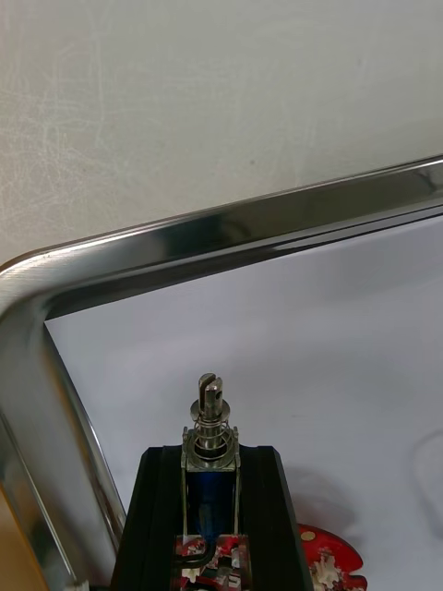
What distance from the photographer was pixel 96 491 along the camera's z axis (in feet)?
0.484

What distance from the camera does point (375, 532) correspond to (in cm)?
17.1

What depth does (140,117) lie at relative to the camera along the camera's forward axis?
12.3cm

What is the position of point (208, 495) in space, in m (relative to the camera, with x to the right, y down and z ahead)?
(-0.001, 0.055, 0.095)

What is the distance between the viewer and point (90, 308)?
0.132 m

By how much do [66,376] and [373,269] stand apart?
125 mm

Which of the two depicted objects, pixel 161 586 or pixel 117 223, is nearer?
pixel 161 586

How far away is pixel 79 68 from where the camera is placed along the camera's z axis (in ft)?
0.388

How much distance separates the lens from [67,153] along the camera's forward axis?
12.4cm

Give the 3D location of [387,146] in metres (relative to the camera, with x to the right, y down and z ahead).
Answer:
(0.064, -0.051, 0.131)

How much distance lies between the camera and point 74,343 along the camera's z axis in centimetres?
13.6

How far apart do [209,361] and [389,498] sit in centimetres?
11.1

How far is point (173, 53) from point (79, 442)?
0.147m

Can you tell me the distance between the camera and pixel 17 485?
0.392 ft

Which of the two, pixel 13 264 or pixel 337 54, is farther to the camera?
pixel 337 54

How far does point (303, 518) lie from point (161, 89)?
0.189 m

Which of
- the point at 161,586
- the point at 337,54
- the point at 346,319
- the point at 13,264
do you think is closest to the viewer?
the point at 161,586

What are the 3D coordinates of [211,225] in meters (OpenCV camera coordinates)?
(0.000, -0.017, 0.103)

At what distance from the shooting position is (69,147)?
12.3 centimetres

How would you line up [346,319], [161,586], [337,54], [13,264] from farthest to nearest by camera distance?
[346,319]
[337,54]
[13,264]
[161,586]

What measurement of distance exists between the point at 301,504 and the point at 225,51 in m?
0.187

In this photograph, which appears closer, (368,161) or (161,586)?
(161,586)

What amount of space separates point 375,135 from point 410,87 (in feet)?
0.065
